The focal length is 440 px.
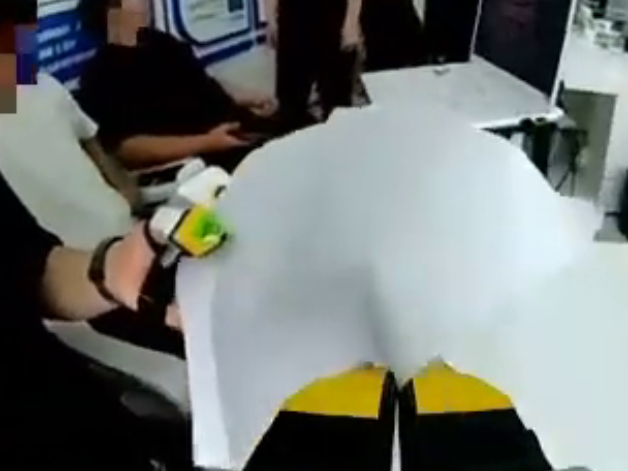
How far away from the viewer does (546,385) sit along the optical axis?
0.343 metres

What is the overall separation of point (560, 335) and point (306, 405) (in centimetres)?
38.7

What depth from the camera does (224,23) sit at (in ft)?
6.917

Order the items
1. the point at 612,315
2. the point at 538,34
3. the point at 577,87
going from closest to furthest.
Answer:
1. the point at 612,315
2. the point at 538,34
3. the point at 577,87

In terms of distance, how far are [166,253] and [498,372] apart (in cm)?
31.3

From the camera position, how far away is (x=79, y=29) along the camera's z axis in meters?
1.282

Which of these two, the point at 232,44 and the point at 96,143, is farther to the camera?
the point at 232,44

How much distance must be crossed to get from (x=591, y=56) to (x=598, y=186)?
62.3 cm

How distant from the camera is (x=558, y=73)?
487 millimetres

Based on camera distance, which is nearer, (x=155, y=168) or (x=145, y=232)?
(x=145, y=232)

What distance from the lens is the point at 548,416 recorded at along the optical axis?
1.034ft

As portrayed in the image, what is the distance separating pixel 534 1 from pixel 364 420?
669 millimetres

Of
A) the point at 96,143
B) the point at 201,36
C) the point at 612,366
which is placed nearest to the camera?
the point at 612,366

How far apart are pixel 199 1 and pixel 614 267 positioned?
208.9cm

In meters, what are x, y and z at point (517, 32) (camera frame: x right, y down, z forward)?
(0.324, -0.327, 0.591)

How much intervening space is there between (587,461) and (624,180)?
1.881 meters

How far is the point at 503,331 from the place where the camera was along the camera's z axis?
409 mm

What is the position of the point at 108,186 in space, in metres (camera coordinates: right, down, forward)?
(-0.514, -0.101, 0.991)

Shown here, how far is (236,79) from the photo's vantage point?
2.335 meters

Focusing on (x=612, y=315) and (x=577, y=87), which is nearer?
(x=612, y=315)

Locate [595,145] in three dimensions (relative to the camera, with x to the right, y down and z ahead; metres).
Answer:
(1.252, -0.375, 1.619)

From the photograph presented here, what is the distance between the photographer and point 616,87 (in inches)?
56.72

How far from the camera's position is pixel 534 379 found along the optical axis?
0.352 m
